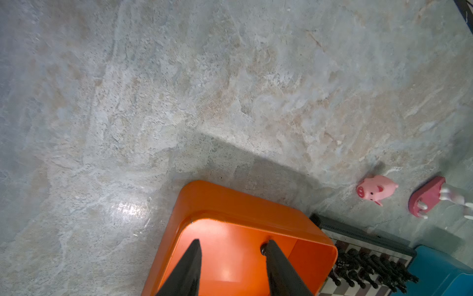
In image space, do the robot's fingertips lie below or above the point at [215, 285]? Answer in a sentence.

The robot's fingertips appear above the point at [215, 285] in the picture.

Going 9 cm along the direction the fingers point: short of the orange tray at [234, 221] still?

No

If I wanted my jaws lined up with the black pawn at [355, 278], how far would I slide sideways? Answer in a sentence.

Lining my fingers up with the black pawn at [355, 278] takes a sideways move of 20 cm to the right.

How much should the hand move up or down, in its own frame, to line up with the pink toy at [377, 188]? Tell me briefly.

Shift 6 cm down.

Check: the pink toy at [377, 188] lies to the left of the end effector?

No

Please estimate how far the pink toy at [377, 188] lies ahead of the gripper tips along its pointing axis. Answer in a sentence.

In the gripper's forward direction, the gap from the tips to the pink toy at [377, 188] measures 12 cm.

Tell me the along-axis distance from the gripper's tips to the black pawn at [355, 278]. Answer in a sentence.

The forward distance from the fingertips along the gripper's pointing direction to the black pawn at [355, 278] is 9 cm.

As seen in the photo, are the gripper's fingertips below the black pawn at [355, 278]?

No.

